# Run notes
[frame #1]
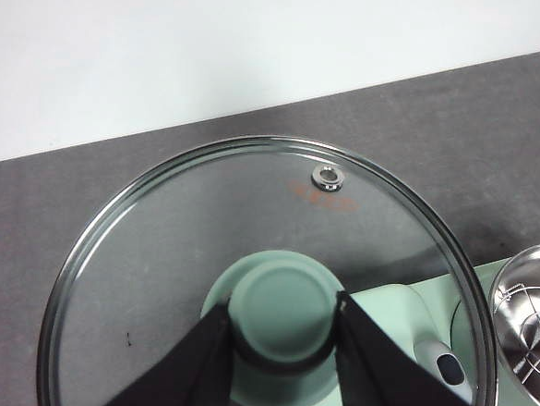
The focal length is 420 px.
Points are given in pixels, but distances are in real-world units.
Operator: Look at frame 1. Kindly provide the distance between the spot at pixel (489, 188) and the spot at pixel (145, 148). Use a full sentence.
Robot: The direct distance between the spot at pixel (489, 188) and the spot at pixel (145, 148) works out to 0.469 metres.
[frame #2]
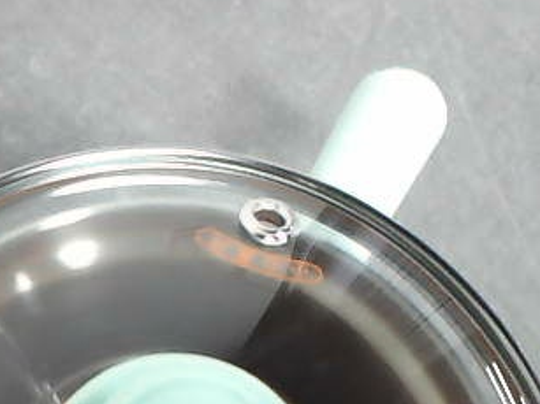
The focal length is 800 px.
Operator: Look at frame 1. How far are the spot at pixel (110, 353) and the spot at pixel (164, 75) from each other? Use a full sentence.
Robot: The actual distance between the spot at pixel (110, 353) and the spot at pixel (164, 75) is close to 0.327 metres.
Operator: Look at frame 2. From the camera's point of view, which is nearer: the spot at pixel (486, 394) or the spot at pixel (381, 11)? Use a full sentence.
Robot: Of the spot at pixel (486, 394) and the spot at pixel (381, 11), the lower depth value goes to the spot at pixel (486, 394).
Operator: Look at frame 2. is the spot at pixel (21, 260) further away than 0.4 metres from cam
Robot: Nope.
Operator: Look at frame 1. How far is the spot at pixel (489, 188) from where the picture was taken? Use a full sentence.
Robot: Along the camera's viewing axis, the spot at pixel (489, 188) is 0.548 metres out.
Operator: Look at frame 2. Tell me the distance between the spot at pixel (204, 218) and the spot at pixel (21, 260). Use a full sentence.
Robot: In the real scene, the spot at pixel (204, 218) and the spot at pixel (21, 260) are separated by 0.041 metres, point to point.
